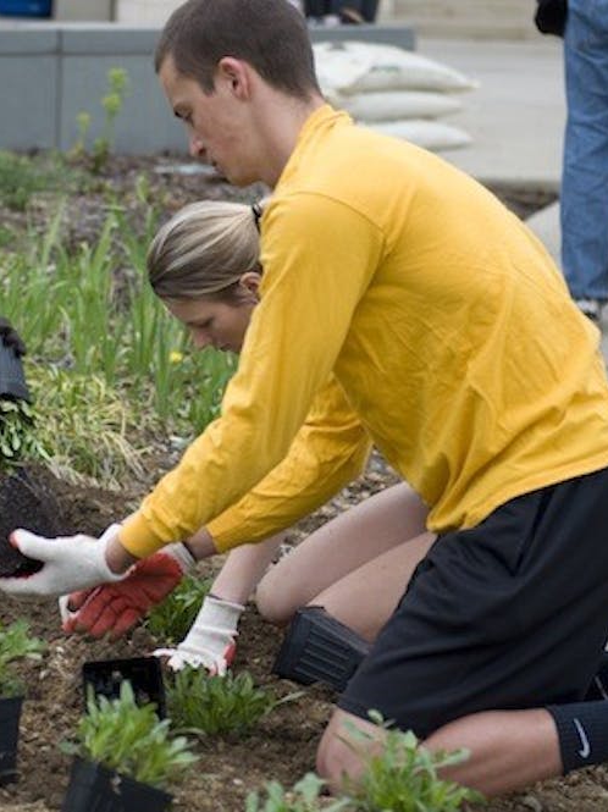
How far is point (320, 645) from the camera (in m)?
3.805
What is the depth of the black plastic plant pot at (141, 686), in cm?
354.7
